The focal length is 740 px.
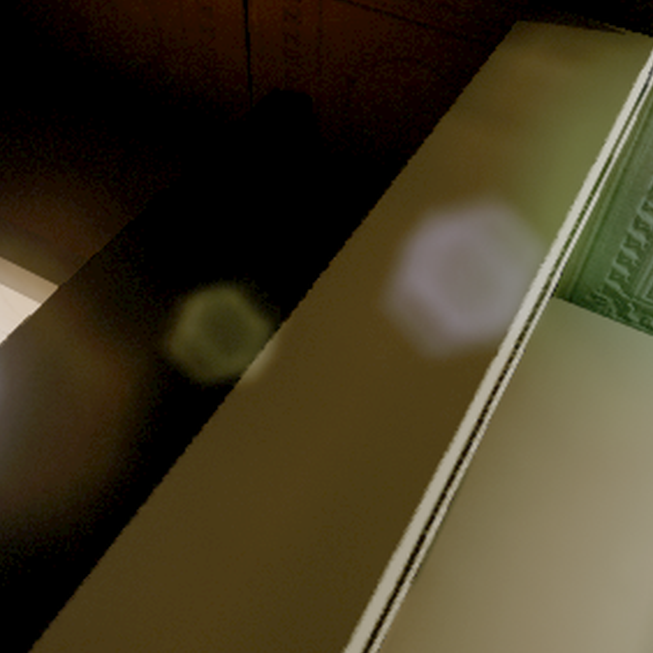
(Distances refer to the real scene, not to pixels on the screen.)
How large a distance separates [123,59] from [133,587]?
86.8 inches

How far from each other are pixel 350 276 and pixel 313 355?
8 centimetres

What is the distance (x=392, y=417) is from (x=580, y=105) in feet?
1.39

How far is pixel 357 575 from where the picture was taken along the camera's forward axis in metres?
0.44

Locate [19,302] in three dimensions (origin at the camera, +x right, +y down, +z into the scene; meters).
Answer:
(-1.71, -0.14, 4.14)

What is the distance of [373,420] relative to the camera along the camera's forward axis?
51 cm

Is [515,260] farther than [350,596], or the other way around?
[515,260]

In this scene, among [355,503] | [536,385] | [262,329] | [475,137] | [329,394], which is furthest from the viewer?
[536,385]

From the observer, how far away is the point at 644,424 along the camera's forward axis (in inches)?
73.1

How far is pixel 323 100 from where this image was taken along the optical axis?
2.04 meters

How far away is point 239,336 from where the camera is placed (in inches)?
47.5

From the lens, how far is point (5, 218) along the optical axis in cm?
225

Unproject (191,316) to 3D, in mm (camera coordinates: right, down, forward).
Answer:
(-186, -15, 1016)

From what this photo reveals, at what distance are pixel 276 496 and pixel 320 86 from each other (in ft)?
5.63

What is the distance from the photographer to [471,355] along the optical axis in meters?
0.54

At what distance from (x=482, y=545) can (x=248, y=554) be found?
4.32 feet

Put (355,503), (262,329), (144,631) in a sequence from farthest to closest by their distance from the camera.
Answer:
(262,329) → (355,503) → (144,631)

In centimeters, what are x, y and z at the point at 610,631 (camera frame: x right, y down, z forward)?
(59, 63, 155)

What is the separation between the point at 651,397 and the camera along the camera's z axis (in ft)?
6.26

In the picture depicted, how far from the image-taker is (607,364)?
1970 mm

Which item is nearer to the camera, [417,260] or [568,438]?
[417,260]

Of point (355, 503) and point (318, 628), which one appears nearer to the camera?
point (318, 628)

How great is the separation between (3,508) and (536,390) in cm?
141
